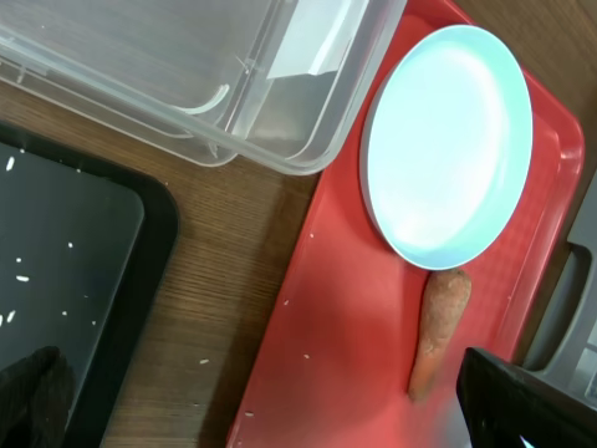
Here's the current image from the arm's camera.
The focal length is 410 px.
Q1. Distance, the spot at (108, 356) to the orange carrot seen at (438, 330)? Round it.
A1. 10 inches.

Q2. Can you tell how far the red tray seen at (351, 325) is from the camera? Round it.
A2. 13 inches.

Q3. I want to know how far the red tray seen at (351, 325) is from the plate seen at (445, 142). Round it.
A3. 7 inches.

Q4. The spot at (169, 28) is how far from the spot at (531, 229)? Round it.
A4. 15 inches.

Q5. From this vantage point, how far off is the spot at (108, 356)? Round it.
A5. 9 inches.

